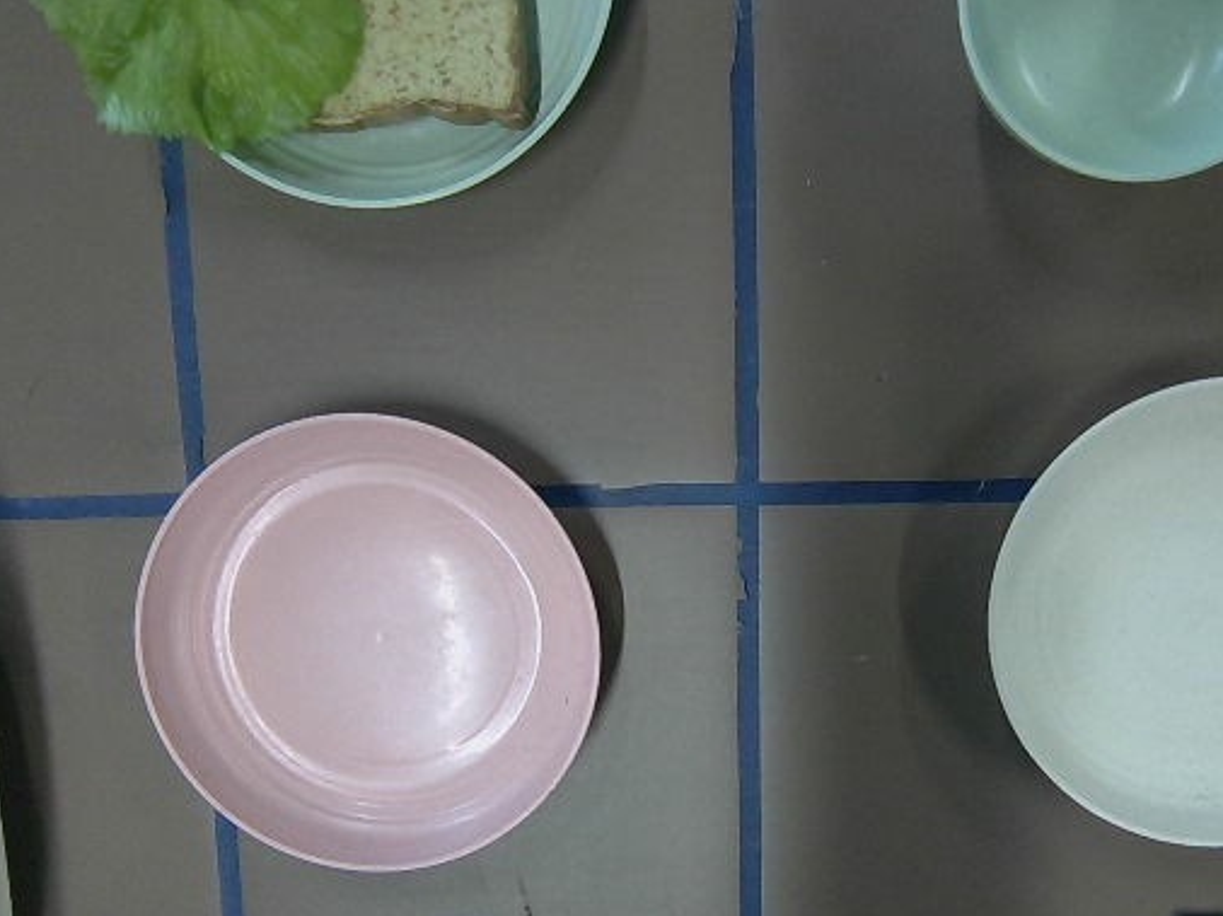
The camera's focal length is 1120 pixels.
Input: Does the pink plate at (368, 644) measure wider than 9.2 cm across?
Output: yes
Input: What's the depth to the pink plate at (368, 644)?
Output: about 50.1 cm
